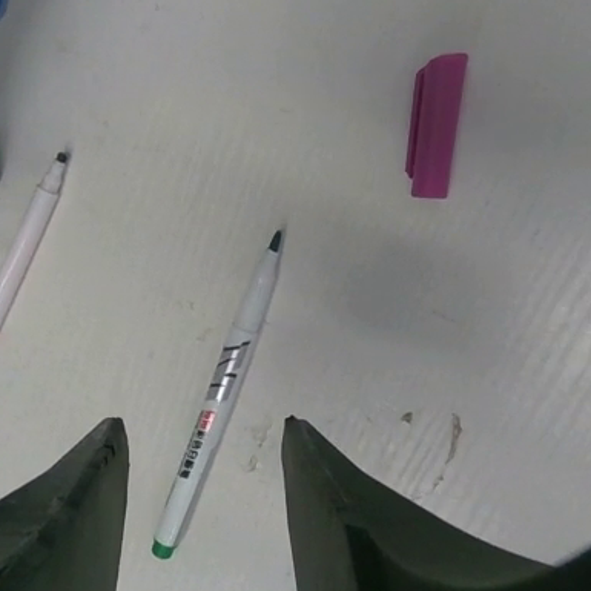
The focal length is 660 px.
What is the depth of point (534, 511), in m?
0.216
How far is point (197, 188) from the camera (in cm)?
23.8
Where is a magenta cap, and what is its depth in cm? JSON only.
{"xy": [438, 126], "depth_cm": 19.7}
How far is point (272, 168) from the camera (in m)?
0.227
